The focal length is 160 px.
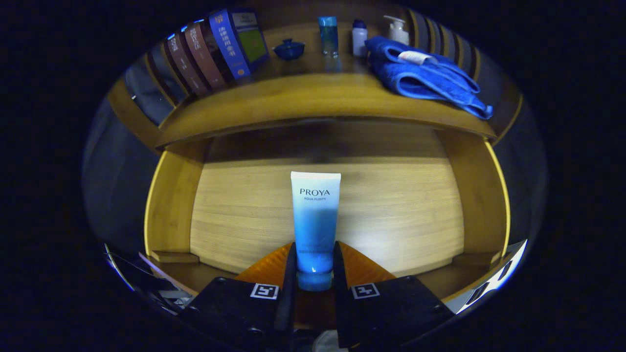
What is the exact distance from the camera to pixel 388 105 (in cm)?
12.8

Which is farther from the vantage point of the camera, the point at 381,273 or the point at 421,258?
the point at 421,258

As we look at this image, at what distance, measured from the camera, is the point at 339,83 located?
0.152 meters

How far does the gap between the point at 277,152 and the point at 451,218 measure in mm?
316

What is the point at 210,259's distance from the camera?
181mm

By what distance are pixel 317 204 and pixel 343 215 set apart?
10.4 centimetres

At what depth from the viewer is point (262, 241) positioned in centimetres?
19.5

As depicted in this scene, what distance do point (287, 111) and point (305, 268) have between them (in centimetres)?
16.0

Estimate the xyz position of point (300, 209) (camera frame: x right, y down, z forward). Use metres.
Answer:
(-0.012, 0.023, 0.114)

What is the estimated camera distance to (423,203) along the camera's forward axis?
20.2 cm

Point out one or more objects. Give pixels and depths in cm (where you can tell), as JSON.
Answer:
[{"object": "blue bottle", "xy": [329, 35]}, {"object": "blue-and-white squeeze tube", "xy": [316, 220], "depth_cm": 11.5}, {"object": "wooden drawer", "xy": [171, 205]}, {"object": "small blue lidded bowl", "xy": [289, 49]}, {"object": "folded blue towel", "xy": [425, 78]}, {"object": "pump bottle", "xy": [398, 31]}]

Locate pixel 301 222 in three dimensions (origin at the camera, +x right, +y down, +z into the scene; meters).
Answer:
(-0.012, 0.034, 0.116)

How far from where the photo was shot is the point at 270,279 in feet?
0.251

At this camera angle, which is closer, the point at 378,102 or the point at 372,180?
the point at 378,102

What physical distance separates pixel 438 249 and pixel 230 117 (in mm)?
340

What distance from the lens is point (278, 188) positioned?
8.88 inches

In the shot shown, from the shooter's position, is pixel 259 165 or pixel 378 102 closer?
pixel 378 102

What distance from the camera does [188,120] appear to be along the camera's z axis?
156mm
